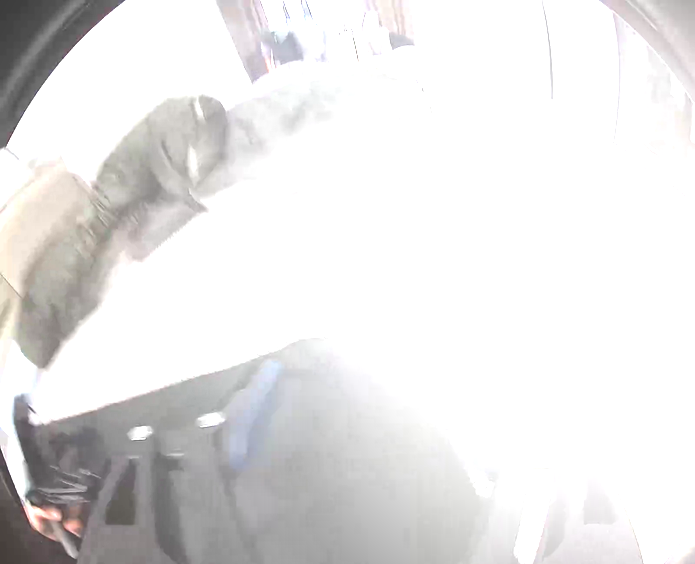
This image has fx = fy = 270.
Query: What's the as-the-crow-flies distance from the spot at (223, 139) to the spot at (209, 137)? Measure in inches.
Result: Approx. 1.2 inches
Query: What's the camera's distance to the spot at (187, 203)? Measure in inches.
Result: Approx. 15.6 inches
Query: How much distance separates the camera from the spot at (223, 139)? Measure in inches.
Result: Approx. 15.2 inches
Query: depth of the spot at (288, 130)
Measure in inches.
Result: Approx. 14.8 inches
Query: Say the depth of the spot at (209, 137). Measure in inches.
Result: Approx. 14.7 inches
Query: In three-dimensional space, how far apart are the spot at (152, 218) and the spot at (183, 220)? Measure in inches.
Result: Approx. 3.7 inches
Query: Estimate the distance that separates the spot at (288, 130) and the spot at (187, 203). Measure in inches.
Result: Approx. 8.9 inches
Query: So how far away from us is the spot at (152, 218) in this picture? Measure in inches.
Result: Approx. 15.7 inches
